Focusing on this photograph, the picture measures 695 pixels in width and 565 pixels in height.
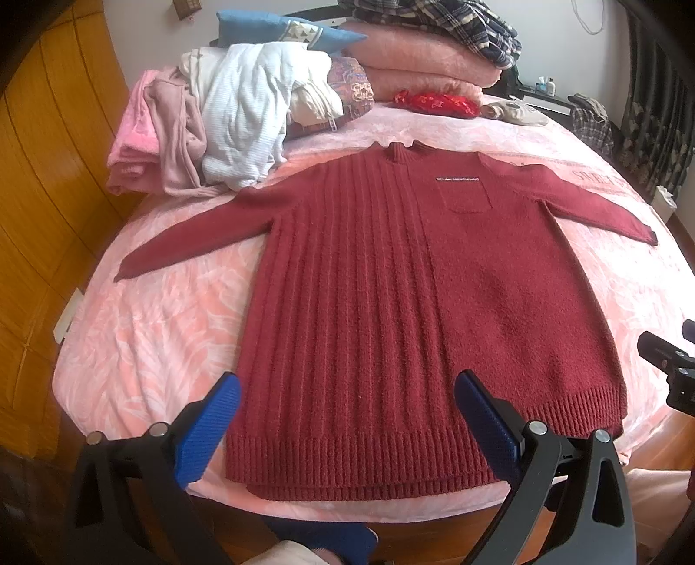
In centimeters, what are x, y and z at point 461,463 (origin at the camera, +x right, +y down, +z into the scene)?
(10.1, 14.7, 18.4)

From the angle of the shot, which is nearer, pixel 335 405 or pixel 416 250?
pixel 335 405

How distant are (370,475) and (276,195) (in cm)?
45.9

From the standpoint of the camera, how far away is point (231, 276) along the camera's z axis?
373 mm

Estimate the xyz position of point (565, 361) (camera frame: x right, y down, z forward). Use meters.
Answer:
(0.248, 0.074, 0.217)

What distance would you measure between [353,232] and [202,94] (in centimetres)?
54.8

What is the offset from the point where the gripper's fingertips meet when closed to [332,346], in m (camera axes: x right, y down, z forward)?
(-0.014, 0.018, 0.144)

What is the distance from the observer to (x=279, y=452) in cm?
20.9

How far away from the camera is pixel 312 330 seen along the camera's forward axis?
0.949ft

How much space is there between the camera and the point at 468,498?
0.567ft

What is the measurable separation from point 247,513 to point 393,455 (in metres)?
0.170

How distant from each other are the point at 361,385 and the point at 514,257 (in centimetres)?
26.5

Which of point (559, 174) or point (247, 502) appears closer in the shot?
point (247, 502)

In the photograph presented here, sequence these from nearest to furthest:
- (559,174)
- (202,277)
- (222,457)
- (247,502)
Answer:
(247,502) < (222,457) < (202,277) < (559,174)

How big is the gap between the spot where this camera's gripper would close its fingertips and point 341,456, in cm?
12.9

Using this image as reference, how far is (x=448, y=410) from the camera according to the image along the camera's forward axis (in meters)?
0.219

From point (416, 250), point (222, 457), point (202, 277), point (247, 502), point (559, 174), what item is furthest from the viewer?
point (559, 174)

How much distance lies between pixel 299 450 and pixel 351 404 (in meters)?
0.066

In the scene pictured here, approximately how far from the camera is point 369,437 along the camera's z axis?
211 millimetres

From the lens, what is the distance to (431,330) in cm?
27.0

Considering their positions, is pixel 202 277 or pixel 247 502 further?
pixel 202 277

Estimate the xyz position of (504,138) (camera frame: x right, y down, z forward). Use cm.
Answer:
(44.2, -43.8, 55.1)

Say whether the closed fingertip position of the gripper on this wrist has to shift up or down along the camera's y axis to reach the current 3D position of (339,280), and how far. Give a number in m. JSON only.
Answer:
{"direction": "up", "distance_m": 0.053}

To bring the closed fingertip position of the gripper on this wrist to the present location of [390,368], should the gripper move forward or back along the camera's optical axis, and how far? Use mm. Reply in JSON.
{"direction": "forward", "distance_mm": 121}

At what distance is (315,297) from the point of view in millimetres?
315

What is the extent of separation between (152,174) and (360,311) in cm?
66.3

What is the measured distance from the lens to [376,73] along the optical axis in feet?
2.392
